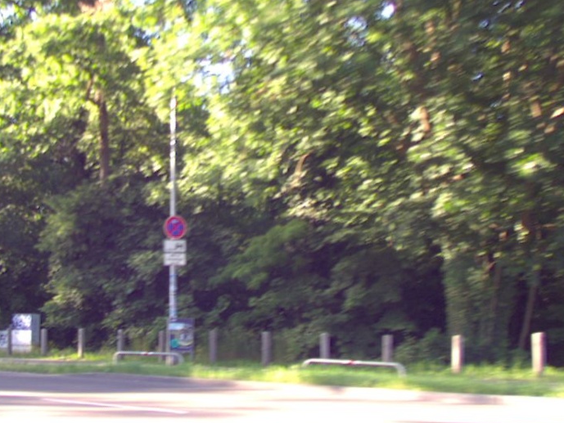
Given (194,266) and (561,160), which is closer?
(561,160)

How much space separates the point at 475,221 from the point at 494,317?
4163 millimetres

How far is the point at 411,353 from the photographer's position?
19565 millimetres

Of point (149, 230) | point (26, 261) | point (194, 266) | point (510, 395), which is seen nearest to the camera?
point (510, 395)

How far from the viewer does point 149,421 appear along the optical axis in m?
10.2

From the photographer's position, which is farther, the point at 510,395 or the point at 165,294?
the point at 165,294

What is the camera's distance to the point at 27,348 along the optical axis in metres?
27.3

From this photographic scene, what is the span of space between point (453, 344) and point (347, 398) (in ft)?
25.6

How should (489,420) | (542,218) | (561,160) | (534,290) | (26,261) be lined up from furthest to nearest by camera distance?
1. (26,261)
2. (534,290)
3. (542,218)
4. (561,160)
5. (489,420)

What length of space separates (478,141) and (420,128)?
478cm

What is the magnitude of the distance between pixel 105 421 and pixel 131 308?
14.8 m

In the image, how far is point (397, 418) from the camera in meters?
10.7

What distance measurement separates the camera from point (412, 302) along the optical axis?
22950mm

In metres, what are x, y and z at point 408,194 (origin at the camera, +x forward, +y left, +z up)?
(20.91, -3.04, 0.36)

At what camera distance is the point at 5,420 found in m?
10.5

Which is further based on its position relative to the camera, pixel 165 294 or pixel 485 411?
pixel 165 294

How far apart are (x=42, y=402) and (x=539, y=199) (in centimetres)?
1075

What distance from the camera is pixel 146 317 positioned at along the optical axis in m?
25.0

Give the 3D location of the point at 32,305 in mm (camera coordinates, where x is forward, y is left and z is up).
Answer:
(30523, 9660, -3489)

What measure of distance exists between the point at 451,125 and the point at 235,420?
1000 cm

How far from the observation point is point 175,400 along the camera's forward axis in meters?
12.5

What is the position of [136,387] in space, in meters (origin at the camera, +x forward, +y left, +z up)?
(14.81, 2.70, -3.18)

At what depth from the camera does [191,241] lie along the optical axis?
78.1 ft
